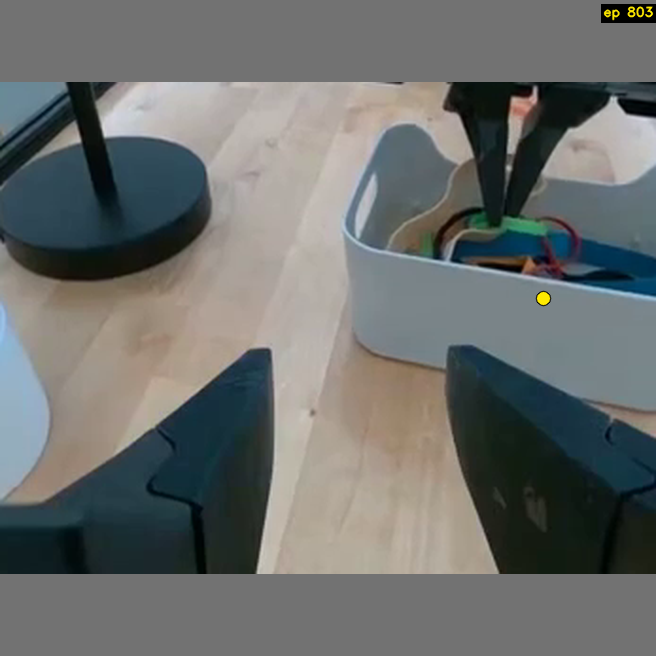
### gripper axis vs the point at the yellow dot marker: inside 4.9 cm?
no

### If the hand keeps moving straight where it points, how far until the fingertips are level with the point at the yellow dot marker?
Still 16.5 cm.

